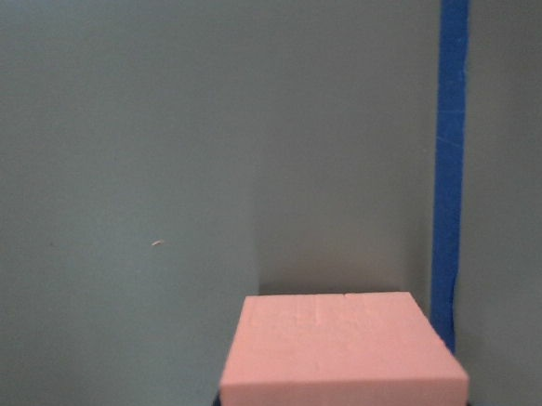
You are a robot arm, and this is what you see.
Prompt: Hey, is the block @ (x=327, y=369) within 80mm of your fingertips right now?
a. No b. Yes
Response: b

